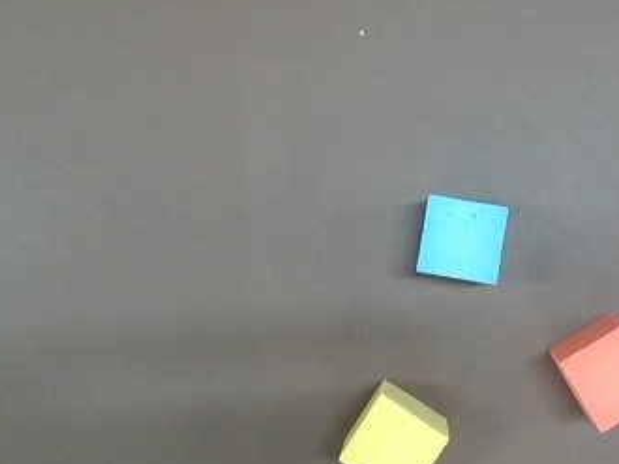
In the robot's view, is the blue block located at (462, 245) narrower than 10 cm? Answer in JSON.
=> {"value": true}
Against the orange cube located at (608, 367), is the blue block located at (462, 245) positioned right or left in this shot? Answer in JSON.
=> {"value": "left"}
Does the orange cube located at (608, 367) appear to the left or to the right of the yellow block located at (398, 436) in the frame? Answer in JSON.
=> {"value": "right"}
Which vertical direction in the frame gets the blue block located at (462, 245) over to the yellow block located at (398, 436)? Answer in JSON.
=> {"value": "down"}
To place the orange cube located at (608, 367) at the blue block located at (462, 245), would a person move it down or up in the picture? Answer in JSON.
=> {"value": "up"}
